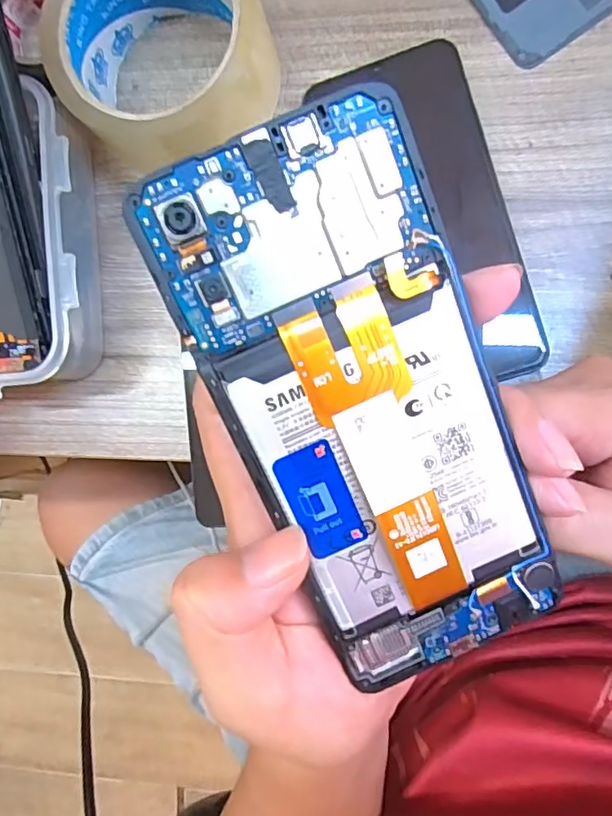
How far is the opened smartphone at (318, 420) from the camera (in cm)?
16.0
